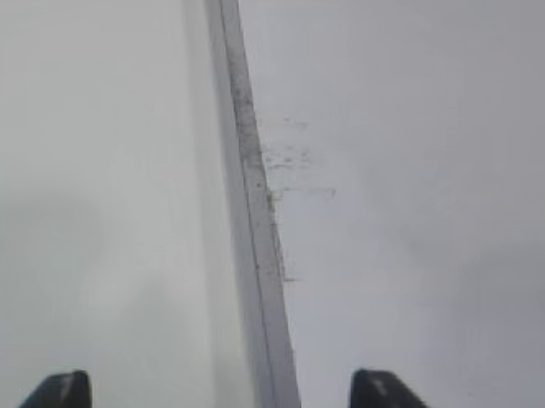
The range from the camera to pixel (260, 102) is 429 mm.
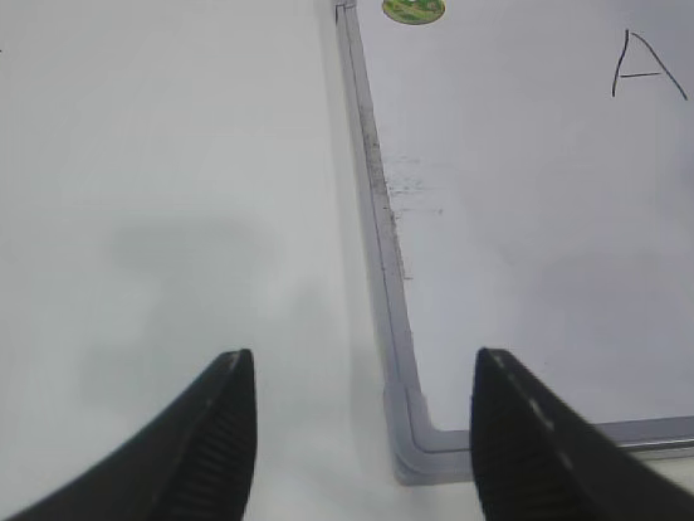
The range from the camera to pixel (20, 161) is 425 mm.
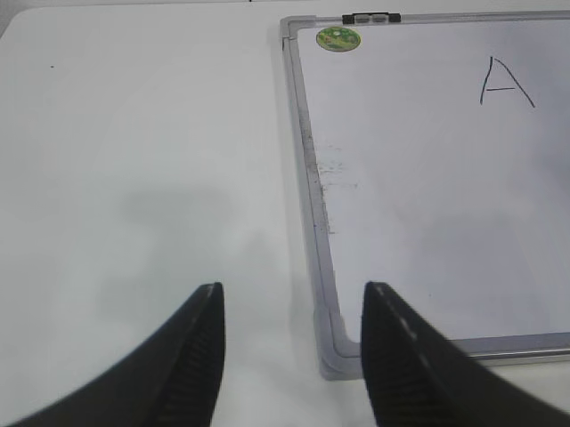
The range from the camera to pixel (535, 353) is 298 mm.
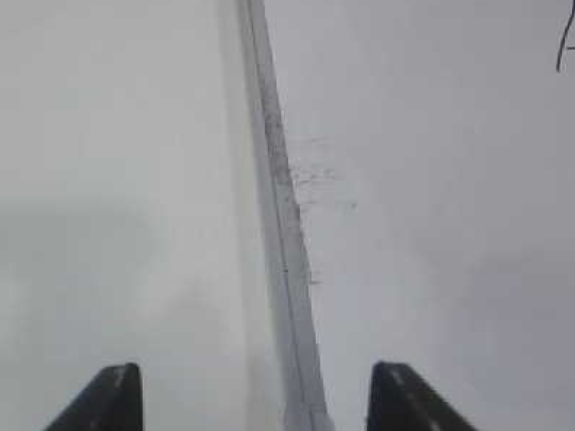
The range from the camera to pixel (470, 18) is 506 mm.
